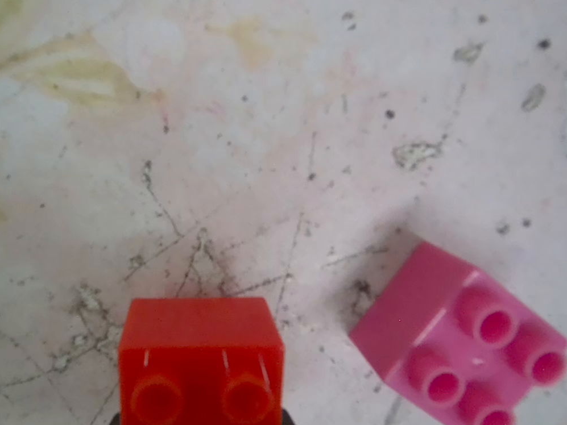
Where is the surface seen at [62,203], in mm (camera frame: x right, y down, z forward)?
(-54, -2, 84)

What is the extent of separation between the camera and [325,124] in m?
0.10

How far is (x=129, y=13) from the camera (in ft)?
0.26

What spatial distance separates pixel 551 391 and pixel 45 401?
146 millimetres

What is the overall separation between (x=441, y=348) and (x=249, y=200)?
0.173ft

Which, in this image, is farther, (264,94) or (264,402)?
(264,94)

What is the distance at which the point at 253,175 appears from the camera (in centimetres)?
9.5

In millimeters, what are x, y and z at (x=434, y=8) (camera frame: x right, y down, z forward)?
(33, -44, 98)

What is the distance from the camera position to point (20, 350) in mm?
89

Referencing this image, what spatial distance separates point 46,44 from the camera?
0.08m

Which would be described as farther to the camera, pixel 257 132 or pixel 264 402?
pixel 257 132

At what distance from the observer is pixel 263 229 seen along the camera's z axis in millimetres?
99

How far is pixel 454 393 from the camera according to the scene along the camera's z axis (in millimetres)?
93

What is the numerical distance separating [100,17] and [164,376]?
0.07 meters

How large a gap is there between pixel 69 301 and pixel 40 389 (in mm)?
26

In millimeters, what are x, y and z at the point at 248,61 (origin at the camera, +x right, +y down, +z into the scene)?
(-9, -33, 89)

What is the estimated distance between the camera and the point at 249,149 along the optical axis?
94 mm

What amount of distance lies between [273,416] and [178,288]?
38mm

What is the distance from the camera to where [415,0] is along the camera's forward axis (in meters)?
0.10

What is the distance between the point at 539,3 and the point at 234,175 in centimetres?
8.0
